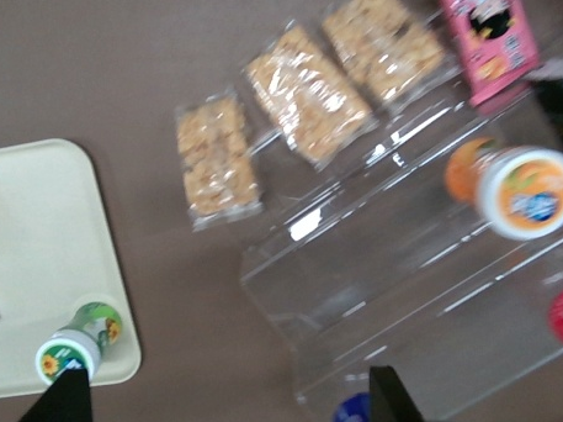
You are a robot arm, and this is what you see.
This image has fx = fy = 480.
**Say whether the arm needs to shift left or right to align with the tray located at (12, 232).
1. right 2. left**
2.

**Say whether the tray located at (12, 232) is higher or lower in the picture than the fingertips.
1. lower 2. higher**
2.

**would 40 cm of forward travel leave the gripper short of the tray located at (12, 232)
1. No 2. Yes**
1.

